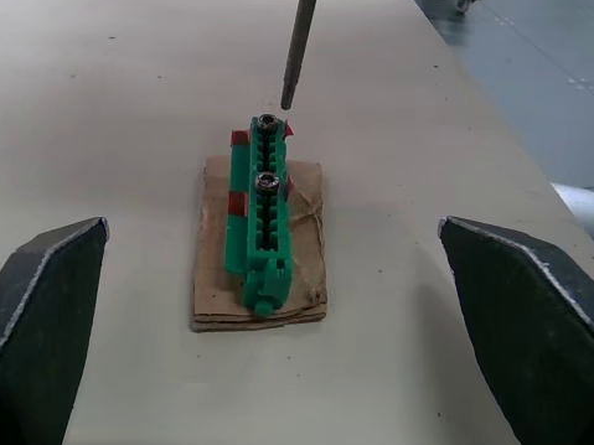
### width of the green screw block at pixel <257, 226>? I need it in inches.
0.5 in

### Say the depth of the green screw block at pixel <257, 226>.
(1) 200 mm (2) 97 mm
(2)

